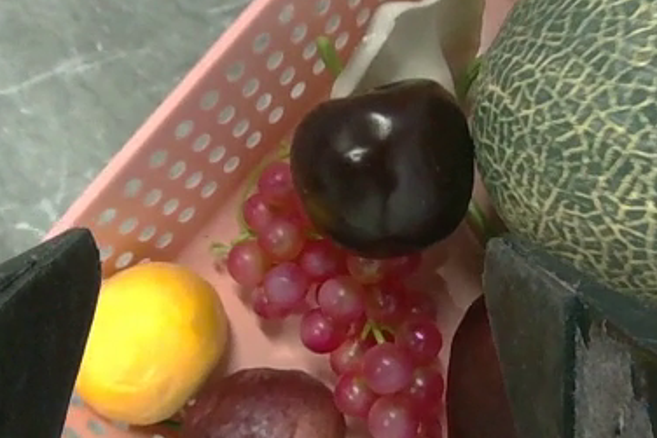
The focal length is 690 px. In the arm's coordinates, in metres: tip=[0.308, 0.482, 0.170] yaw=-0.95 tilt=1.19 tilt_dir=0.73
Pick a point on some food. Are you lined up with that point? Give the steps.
Food: at (339, 271)
Where the gripper would land if lowered straight down: (390, 294)
Error right in the picture ≈ -0.019 m
Error up in the picture ≈ 0.009 m
Picture right, in the arm's axes = (cos(yaw), sin(yaw)) = (cos(-0.95), sin(-0.95)) = (0.582, -0.813)
Picture up, in the arm's axes = (-sin(yaw), cos(yaw)) = (0.813, 0.582)
Move = error right × picture right + error up × picture up = -0.019 × (0.582, -0.813) + 0.009 × (0.813, 0.582) = (-0.004, 0.021) m
Goal = tip + move = (0.308, 0.482) + (-0.004, 0.021) = (0.304, 0.503) m
Length of the move = √((-0.004)² + 0.021²) = 0.021 m
Lined up (within 0.02 m)? 0.021 ≥ 0.02, so no
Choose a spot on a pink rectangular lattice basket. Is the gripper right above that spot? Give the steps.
Pink rectangular lattice basket: at (254, 75)
Where the gripper would land if lowered straight down: (390, 294)
Error right in the picture ≈ -0.049 m
Error up in the picture ≈ 0.085 m
Picture right, in the arm's axes = (cos(yaw), sin(yaw)) = (cos(-0.95), sin(-0.95)) = (0.582, -0.813)
Picture up, in the arm's axes = (-sin(yaw), cos(yaw)) = (0.813, 0.582)
Move = error right × picture right + error up × picture up = -0.049 × (0.582, -0.813) + 0.085 × (0.813, 0.582) = (0.041, 0.089) m
Goal = tip + move = (0.308, 0.482) + (0.041, 0.089) = (0.349, 0.571) m
Length of the move = √(0.041² + 0.089²) = 0.098 m
Lined up (within 0.02 m)? 0.098 ≥ 0.02, so no
